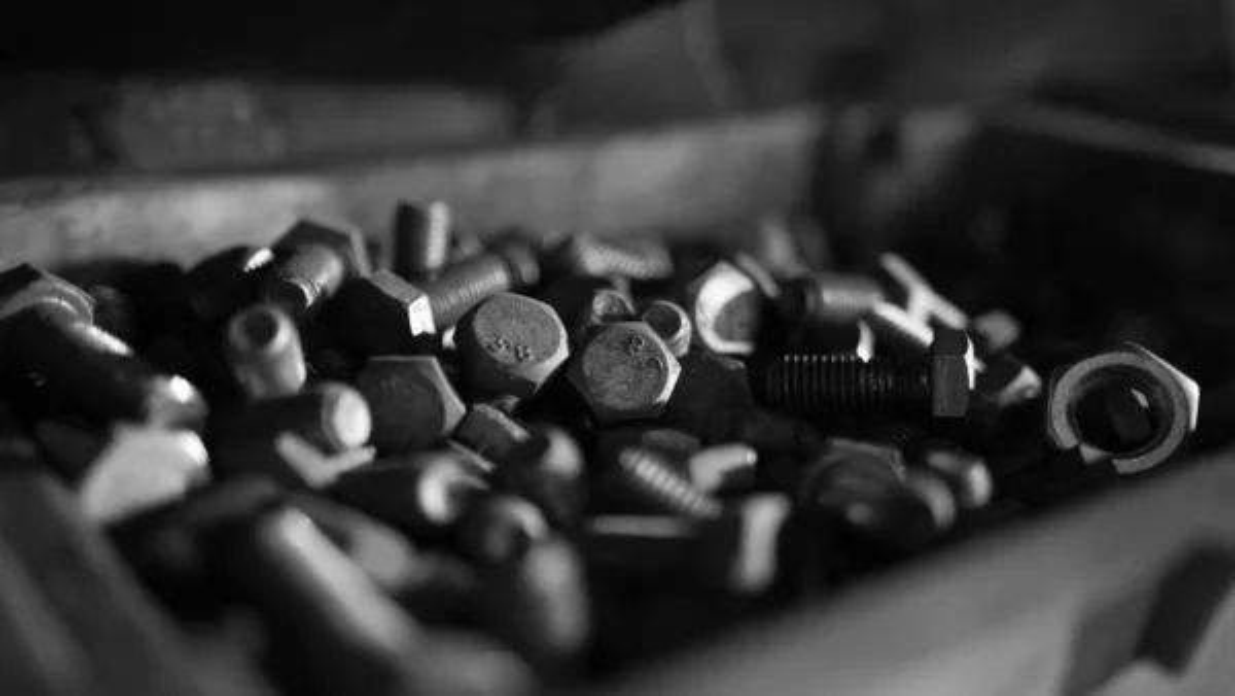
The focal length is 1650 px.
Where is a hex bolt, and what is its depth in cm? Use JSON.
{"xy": [875, 384], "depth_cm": 31.6}
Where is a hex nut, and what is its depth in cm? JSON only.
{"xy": [1139, 377], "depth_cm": 30.7}
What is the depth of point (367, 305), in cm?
31.2
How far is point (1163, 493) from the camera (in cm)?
25.6
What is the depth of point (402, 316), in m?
0.308
